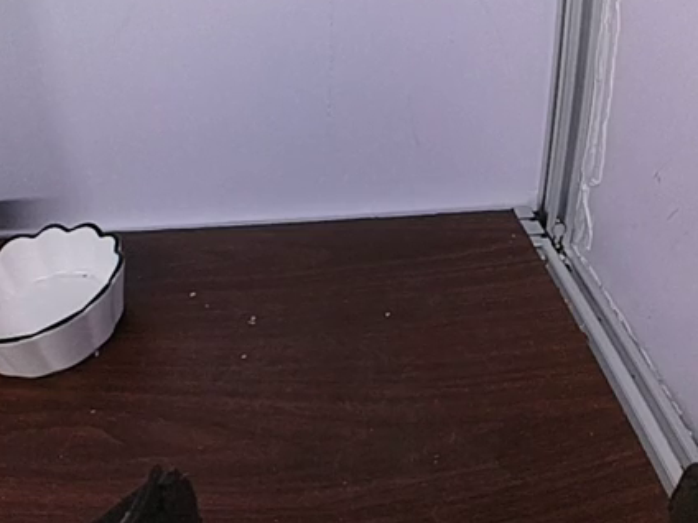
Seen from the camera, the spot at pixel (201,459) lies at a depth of 29 centimeters.
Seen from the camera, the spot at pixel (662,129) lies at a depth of 33 centimeters.
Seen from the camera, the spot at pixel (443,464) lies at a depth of 28 centimeters.
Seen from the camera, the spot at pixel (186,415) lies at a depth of 31 centimeters.
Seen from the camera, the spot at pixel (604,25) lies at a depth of 37 centimeters.
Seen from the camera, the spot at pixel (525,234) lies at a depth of 45 centimeters.
